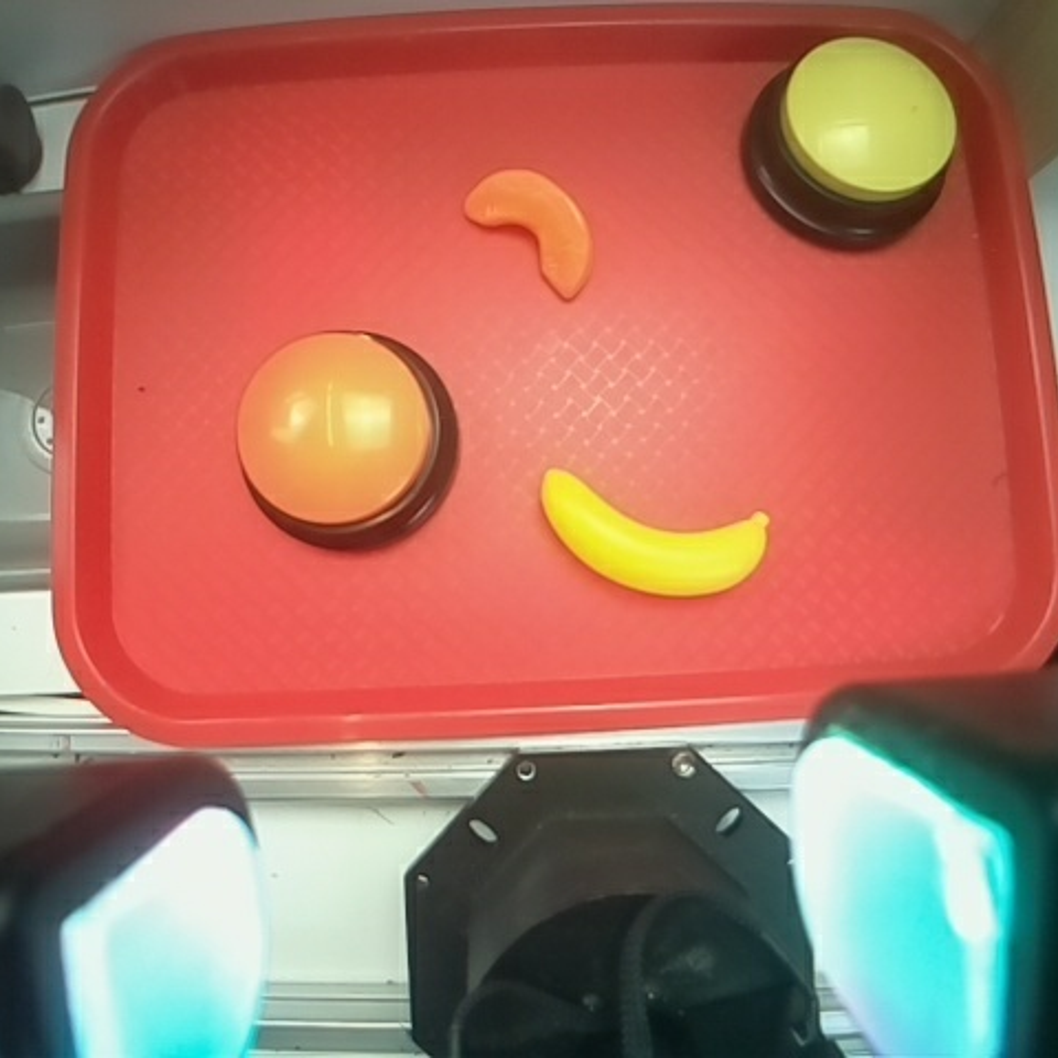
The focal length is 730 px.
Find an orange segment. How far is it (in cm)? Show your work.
Position in the image: (541, 223)
Endpoints: (484, 178), (589, 266)
Size in pixels = sqrt((589 - 484)^2 + (266 - 178)^2) = 137 px
Physical size: about 5.9 cm
Distance = focal length * physical size / size in pixels = 730 * 5.9 / 137 = 31.4 cm
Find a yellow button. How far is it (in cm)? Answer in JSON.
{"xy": [856, 131], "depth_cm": 28.2}
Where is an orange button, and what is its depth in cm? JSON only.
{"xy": [340, 433], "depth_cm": 26.5}
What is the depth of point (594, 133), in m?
0.31
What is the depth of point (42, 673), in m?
0.29
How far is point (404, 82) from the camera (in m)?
0.31
